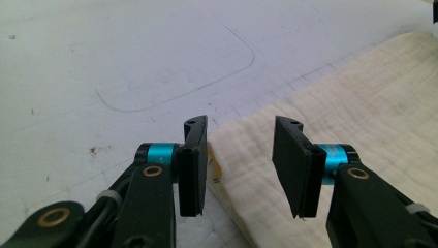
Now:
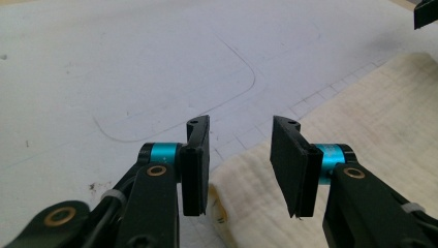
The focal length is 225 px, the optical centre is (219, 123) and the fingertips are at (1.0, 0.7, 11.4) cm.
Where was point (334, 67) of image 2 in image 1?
[333, 48]
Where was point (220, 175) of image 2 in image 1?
[215, 133]
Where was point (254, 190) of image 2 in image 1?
[250, 152]
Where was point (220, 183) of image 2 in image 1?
[216, 141]
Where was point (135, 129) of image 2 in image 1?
[136, 100]
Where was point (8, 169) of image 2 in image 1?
[15, 134]
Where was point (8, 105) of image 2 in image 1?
[16, 79]
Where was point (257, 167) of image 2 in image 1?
[253, 131]
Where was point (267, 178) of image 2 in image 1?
[262, 141]
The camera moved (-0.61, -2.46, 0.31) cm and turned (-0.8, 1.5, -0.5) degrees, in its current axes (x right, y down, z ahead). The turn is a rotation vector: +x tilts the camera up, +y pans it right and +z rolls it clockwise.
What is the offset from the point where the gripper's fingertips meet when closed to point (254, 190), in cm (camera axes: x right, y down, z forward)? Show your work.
In image 1: (250, 152)
Lens distortion: small
Corrected for the turn = (250, 152) rotated by (0.8, -1.5, 0.5) degrees = (244, 149)
Parallax in y = 149 - 190 = -41 px
Pixels from centre = 149 - 123 = 26 px
Depth = (focal length * move down - pixels from centre * move ahead) / parallax = (225 * (-2.46) - 26 * 0.31) / (-41) = (-553.5 - 8.06) / (-41) = -561.56 / (-41) = 13.7 cm
Right of the camera = (x - centre x) * depth / focal length = (254 - 219) * 13.7 / 225 = 2.1 cm
Down from the camera = (y - centre y) * depth / focal length = (190 - 123) * 13.7 / 225 = 4.1 cm
From the fingertips = (right, down, depth) - fingertips = (2.1, 4.1, 13.7) - (1.0, 0.7, 11.4) = (1.1, 3.4, 2.3) cm
Would closing now pinch that exact spot? no
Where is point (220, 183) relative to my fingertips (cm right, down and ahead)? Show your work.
In image 1: (216, 141)
Lens distortion: small
Corrected for the turn = (216, 141) rotated by (0.8, -1.5, 0.5) degrees = (210, 138)
Parallax in y = 138 - 183 = -45 px
Pixels from centre = 138 - 123 = 15 px
Depth = (focal length * move down - pixels from centre * move ahead) / parallax = (225 * (-2.46) - 15 * 0.31) / (-45) = (-553.5 - 4.65) / (-45) = -558.15 / (-45) = 12.4 cm
Right of the camera = (x - centre x) * depth / focal length = (220 - 219) * 12.4 / 225 = 0.1 cm
Down from the camera = (y - centre y) * depth / focal length = (183 - 123) * 12.4 / 225 = 3.3 cm
From the fingertips = (right, down, depth) - fingertips = (0.1, 3.3, 12.4) - (1.0, 0.7, 11.4) = (-0.9, 2.6, 1.0) cm
Would closing now pinch that exact spot? no
